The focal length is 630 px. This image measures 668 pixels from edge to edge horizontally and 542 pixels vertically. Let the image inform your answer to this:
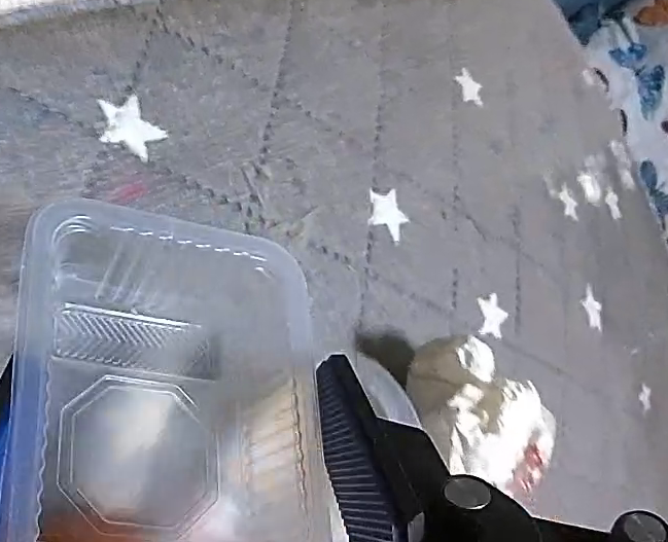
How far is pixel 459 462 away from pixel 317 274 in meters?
0.08

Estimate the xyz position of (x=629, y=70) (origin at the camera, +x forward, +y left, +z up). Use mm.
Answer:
(1558, -838, 511)

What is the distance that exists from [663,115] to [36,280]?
5.903 feet

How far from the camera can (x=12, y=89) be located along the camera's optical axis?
5.91 inches

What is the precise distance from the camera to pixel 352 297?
0.22m

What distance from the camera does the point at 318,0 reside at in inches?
10.15

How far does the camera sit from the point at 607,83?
153.5 centimetres

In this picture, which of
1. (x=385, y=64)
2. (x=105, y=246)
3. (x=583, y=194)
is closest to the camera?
(x=105, y=246)

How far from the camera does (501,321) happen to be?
0.29m

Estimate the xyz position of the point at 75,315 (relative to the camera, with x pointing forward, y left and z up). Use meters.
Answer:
(0.119, 0.051, -0.009)

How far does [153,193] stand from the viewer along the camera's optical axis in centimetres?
17.5

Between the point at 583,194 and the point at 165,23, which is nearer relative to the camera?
the point at 165,23

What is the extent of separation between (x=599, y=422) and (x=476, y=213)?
0.15 meters

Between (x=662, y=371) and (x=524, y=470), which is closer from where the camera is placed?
(x=524, y=470)

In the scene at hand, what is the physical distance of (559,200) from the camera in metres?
0.37

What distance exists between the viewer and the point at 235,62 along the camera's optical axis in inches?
8.33

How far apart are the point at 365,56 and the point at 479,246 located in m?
0.10
